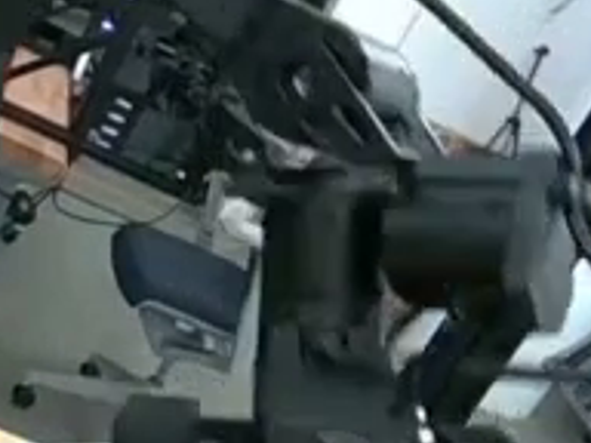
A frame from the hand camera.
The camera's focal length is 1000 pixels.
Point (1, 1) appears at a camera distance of 59 centimetres.
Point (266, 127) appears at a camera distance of 49 centimetres.
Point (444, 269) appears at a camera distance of 47 centimetres.
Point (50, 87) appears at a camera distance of 231 centimetres.
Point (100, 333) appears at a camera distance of 324 centimetres.
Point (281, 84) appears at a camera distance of 49 centimetres.
